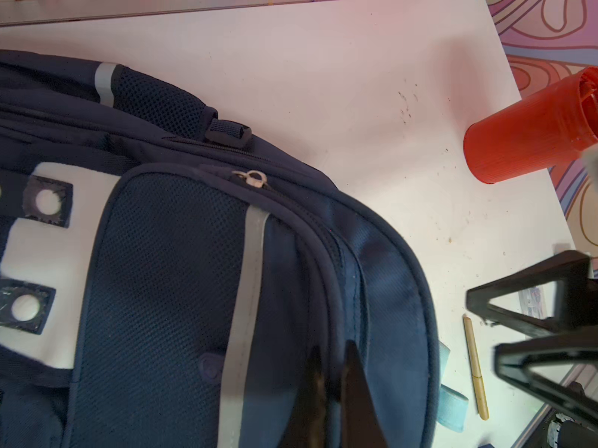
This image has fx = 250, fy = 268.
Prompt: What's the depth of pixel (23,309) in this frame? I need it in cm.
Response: About 16.2 centimeters

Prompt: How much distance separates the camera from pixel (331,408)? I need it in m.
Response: About 0.075 meters

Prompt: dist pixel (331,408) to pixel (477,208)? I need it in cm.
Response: About 44.8 centimeters

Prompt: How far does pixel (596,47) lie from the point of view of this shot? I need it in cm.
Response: About 39.5 centimeters

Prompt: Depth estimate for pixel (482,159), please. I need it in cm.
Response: About 38.3 centimeters

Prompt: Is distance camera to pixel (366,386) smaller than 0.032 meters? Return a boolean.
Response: False

